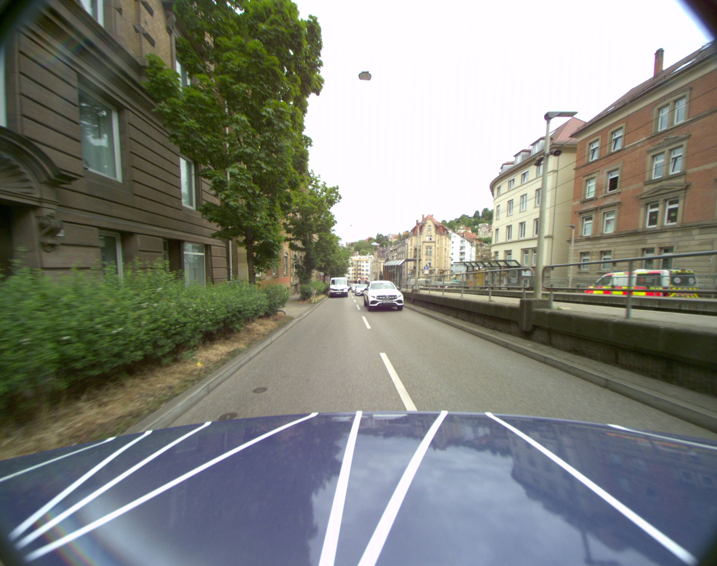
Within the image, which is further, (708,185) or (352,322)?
(708,185)

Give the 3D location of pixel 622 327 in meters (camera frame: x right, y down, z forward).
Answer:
(4.08, 0.65, 3.91)

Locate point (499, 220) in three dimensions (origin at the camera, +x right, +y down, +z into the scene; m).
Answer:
(20.92, -9.80, 37.86)

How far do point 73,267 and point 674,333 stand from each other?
10.5m

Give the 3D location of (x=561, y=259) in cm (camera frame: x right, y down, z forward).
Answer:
(2280, -298, 2855)

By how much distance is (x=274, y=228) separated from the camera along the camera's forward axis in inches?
301

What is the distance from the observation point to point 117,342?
2.67m

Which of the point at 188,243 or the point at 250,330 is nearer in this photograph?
the point at 250,330

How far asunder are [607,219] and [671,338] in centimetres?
2696

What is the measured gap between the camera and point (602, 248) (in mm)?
22421

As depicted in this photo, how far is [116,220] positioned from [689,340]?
1099 centimetres

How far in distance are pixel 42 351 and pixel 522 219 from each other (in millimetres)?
39764

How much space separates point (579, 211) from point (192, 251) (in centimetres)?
3234

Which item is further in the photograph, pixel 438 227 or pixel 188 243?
pixel 438 227

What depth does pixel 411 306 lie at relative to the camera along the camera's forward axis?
584 inches

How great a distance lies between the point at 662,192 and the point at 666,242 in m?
3.64

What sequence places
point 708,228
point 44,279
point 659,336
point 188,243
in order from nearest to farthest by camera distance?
point 659,336 → point 44,279 → point 188,243 → point 708,228

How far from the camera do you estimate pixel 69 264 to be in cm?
518

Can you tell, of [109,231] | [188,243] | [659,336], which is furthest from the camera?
[188,243]

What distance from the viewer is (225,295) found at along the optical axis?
5781 mm

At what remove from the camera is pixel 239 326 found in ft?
18.6

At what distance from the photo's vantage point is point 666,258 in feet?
67.9

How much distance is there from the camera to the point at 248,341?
21.3ft
